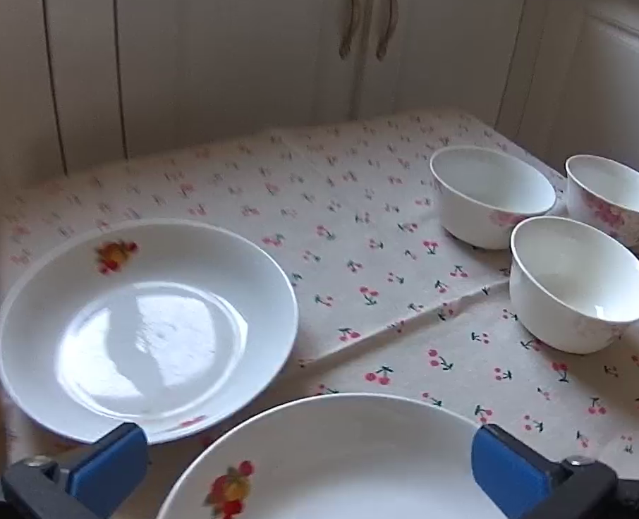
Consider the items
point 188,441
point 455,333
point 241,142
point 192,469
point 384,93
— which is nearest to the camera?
point 192,469

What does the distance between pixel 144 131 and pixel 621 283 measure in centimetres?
60.1

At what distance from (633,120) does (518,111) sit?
0.269 metres

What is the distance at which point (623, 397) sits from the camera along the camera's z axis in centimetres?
30.5

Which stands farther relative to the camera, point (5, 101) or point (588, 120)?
point (588, 120)

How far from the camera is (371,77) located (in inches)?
32.50

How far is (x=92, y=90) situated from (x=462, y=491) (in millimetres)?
612

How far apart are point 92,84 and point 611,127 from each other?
84.3 centimetres

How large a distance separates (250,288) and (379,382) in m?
0.101

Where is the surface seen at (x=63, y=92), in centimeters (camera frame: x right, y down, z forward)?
(-31.9, -21.7, 58.4)

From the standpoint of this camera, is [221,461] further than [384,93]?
No

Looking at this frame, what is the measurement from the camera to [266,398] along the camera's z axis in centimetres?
28.8

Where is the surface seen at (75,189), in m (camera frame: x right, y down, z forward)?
(-0.222, -0.068, 0.444)

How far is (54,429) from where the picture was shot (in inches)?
8.64

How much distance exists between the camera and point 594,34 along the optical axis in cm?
79.3

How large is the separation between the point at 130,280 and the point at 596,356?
0.333m

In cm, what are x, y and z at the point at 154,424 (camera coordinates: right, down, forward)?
(-8.7, 8.5, 25.7)

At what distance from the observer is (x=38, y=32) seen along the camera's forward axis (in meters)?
0.522

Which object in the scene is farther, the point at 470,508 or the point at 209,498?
the point at 470,508

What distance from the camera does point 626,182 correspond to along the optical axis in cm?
47.2

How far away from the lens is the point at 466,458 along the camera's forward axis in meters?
0.237

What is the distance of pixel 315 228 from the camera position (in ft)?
1.395

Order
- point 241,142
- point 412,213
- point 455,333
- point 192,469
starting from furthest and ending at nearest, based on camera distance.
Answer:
point 241,142 → point 412,213 → point 455,333 → point 192,469
